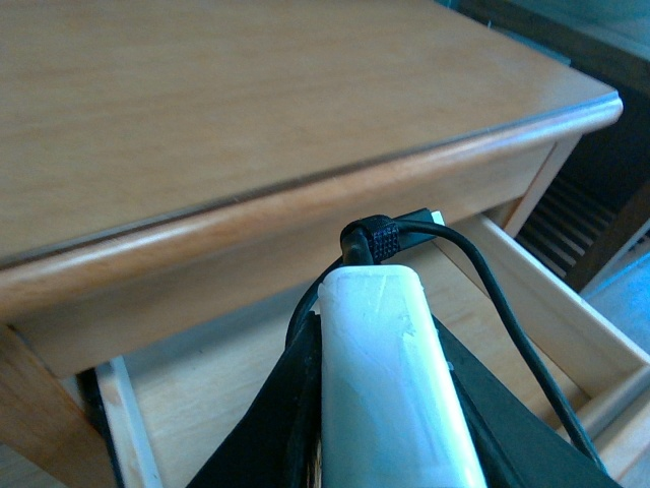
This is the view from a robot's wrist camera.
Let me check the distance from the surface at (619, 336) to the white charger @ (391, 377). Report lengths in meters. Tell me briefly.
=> Straight line: 0.328 m.
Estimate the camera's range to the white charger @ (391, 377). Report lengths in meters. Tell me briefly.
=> About 0.069 m.
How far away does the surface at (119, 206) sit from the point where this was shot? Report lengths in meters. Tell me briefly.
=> Maybe 0.178 m.
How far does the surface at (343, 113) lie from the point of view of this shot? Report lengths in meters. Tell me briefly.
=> Depth: 0.268 m.
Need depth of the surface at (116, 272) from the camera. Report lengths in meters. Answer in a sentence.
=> Its depth is about 0.163 m.
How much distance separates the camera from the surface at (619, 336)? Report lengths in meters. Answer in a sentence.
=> I'd estimate 0.311 m.
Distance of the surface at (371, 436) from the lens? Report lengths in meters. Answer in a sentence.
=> The depth is 0.062 m.
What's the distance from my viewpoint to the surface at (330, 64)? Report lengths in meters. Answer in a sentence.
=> It's about 0.325 m away.
